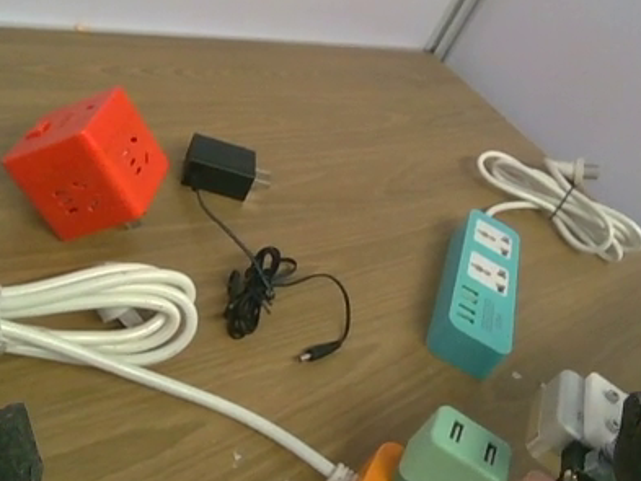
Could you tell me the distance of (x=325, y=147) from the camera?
0.580m

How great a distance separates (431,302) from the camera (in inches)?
19.06

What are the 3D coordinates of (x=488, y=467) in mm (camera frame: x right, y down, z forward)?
(75, 101, 290)

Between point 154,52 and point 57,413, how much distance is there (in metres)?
0.371

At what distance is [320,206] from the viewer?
1.678 ft

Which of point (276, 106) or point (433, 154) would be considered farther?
point (433, 154)

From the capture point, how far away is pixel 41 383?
31.1cm

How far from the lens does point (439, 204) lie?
0.592 metres

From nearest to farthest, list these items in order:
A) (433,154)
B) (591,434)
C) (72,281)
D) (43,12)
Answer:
(591,434), (72,281), (43,12), (433,154)

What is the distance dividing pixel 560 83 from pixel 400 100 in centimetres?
23.6

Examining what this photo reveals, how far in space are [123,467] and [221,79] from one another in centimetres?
38.9

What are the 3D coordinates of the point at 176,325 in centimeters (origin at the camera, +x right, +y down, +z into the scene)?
(-7.5, 4.4, 33.7)

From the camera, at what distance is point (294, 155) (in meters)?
0.550

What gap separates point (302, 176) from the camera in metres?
0.532

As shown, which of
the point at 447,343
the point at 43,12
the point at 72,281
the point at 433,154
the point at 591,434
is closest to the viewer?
the point at 591,434

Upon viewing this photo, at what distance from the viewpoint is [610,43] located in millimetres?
755

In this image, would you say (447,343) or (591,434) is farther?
(447,343)

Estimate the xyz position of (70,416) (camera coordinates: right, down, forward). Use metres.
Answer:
(-0.119, 0.084, 0.306)

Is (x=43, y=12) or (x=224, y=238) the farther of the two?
(x=43, y=12)

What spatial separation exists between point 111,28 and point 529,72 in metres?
0.535

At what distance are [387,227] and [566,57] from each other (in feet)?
1.418

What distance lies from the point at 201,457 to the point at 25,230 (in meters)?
0.168

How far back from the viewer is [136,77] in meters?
0.535
